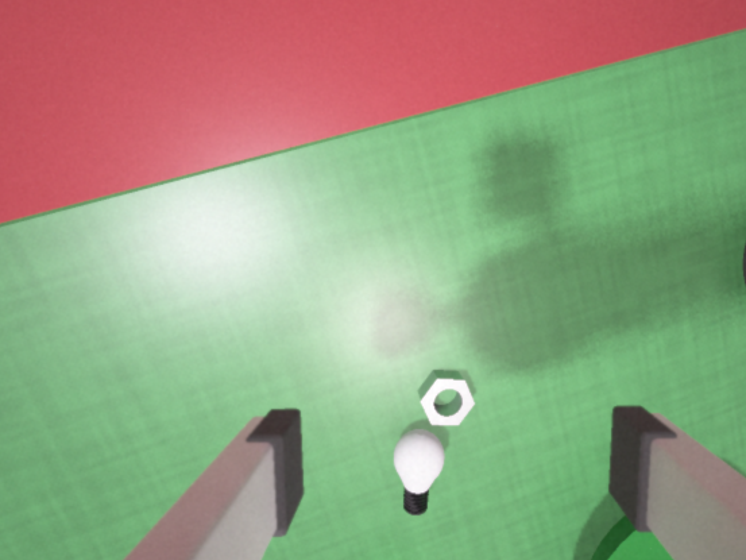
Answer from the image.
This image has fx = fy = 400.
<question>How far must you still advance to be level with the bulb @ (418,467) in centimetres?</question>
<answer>about 8.2 cm</answer>
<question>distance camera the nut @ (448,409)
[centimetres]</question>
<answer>about 22.1 cm</answer>
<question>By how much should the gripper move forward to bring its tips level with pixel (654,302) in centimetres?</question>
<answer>about 12.8 cm</answer>
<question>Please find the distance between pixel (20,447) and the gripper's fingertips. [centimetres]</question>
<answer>about 22.3 cm</answer>
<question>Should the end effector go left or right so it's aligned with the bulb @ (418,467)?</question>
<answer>left</answer>
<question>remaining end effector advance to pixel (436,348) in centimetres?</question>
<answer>about 10.8 cm</answer>
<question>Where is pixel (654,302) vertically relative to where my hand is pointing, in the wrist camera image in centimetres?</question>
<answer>up: 2.0 cm</answer>
